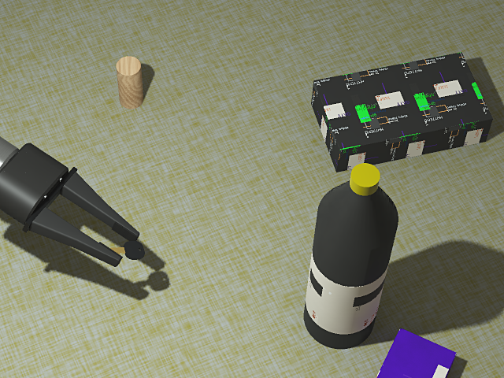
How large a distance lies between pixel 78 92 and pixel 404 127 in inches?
17.82

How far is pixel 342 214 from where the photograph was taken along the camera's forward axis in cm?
129.2

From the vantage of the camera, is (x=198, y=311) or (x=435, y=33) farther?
(x=435, y=33)

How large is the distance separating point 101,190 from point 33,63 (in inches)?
9.42

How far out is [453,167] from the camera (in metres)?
1.65

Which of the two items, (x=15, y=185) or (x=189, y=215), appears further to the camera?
(x=189, y=215)

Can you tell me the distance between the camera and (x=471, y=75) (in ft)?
5.49

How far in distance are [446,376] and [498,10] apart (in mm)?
618

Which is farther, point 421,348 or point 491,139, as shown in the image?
point 491,139

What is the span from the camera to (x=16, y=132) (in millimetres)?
1664

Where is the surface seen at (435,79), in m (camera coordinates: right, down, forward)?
(0.249, -0.148, 1.668)

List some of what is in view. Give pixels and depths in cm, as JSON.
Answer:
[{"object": "box", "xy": [400, 111], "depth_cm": 163.7}, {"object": "key", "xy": [131, 250], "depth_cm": 142.8}]

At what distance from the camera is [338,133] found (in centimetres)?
161.3

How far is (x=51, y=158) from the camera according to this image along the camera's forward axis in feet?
4.71

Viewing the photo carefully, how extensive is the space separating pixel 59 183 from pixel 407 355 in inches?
18.08

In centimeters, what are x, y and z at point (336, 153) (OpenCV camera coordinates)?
(11.1, -4.6, 162.0)

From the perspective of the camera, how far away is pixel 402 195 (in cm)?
162.5

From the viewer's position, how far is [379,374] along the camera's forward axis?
145.0 centimetres
